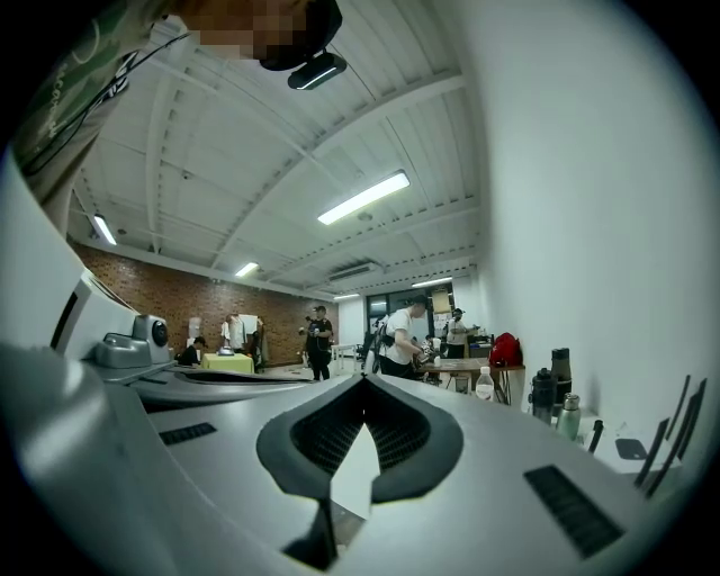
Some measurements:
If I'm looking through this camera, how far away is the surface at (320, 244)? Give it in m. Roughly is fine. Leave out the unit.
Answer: 3.49
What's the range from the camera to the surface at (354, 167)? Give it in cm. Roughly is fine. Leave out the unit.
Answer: 173
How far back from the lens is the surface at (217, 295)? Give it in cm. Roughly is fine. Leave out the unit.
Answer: 380
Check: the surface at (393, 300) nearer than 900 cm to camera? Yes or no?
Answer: Yes
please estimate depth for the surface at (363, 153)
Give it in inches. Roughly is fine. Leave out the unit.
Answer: 61
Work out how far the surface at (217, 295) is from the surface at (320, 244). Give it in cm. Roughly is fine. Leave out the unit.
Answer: 328
